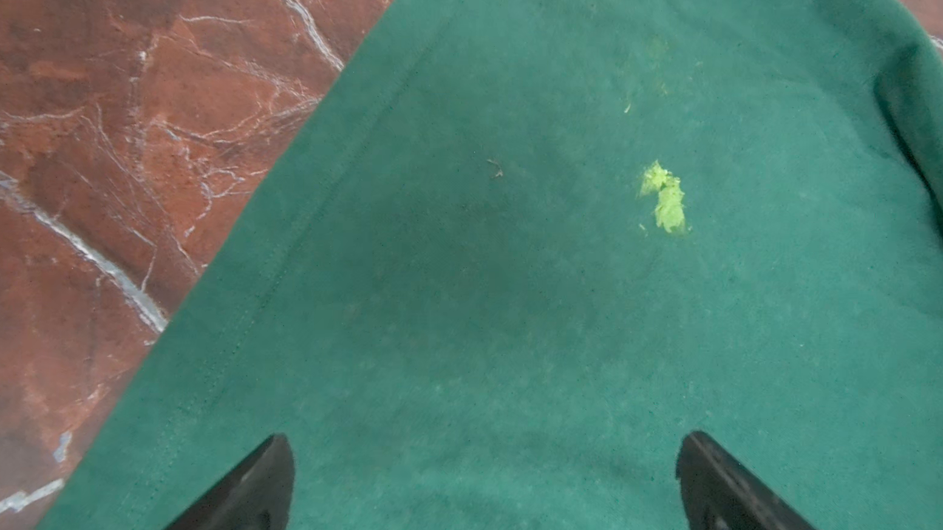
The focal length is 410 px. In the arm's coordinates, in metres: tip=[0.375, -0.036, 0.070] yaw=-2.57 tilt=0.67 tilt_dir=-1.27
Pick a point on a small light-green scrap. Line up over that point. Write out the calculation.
Small light-green scrap: pixel (660, 183)
Going straight down, the gripper lands at: (449, 402)
Gap right in the image ~ 0.092 m
Gap up in the image ~ 0.082 m
Image right, in the arm's axes = (cos(yaw), sin(yaw)) = (cos(-2.57), sin(-2.57)) = (-0.841, -0.541)
Image up, in the arm's axes = (-sin(yaw), cos(yaw)) = (0.541, -0.841)
Move = gap right * image right + gap up * image up = 0.092 * (-0.841, -0.541) + 0.082 * (0.541, -0.841) = (-0.033, -0.119) m
Goal = tip + move = (0.375, -0.036) + (-0.033, -0.119) = (0.342, -0.155) m
Length of the move = sqrt((-0.033)**2 + (-0.119)**2) = 0.123 m
Lined up already (within 0.02 m)? 0.123 >= 0.02, so no
